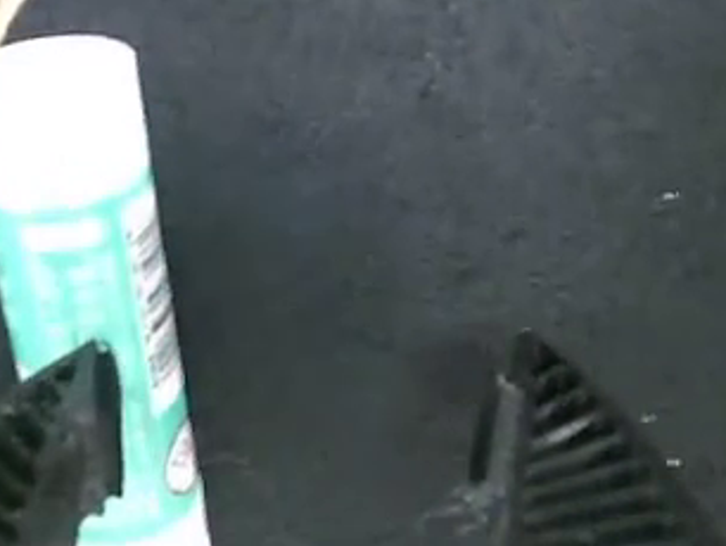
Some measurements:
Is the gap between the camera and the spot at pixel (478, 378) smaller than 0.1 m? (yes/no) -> no
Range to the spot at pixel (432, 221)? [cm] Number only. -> 14.3
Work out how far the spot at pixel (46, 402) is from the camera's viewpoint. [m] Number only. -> 0.118
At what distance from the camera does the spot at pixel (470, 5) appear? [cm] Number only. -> 13.0
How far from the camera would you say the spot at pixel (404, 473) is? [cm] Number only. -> 16.2
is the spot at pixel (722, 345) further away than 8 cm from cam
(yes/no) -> yes
